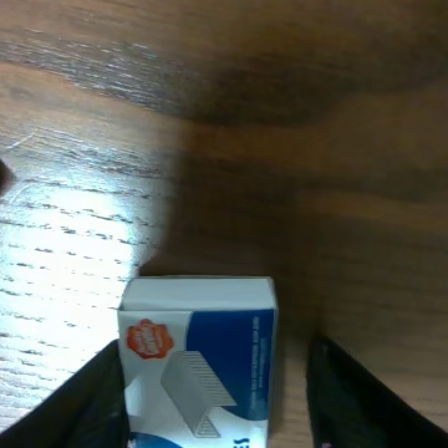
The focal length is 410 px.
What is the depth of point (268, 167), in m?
0.080
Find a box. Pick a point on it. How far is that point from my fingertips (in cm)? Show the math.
Where the fingertips would meet: at (215, 370), depth ≈ 9.5 cm
Box: at (197, 322), depth ≈ 7.6 cm
Ahead = object depth - fingertip depth = 7.6 - 9.5 = -1.9 cm
Right of the fingertips ≈ -0.3 cm
Down from the fingertips ≈ -1.6 cm
Straight-line distance = sqrt(ahead^2 + right^2 + down^2) = sqrt((-1.9)^2 + (-0.3)^2 + (-1.6)^2) = 2.5 cm
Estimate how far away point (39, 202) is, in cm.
8.4
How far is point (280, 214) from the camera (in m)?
0.083
